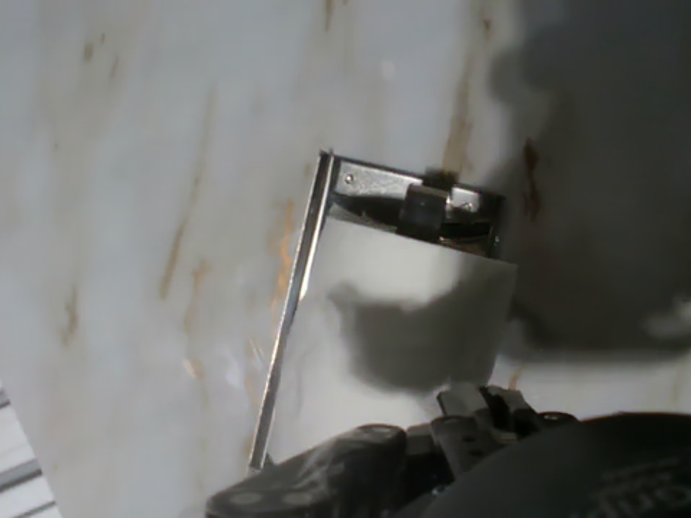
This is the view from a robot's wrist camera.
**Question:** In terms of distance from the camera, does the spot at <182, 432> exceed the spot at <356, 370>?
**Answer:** yes

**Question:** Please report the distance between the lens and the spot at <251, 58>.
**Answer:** It's about 36.1 cm away.

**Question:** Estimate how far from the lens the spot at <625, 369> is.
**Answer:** About 35.1 cm from the camera.

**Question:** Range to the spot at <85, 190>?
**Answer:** The depth is 37.3 cm.

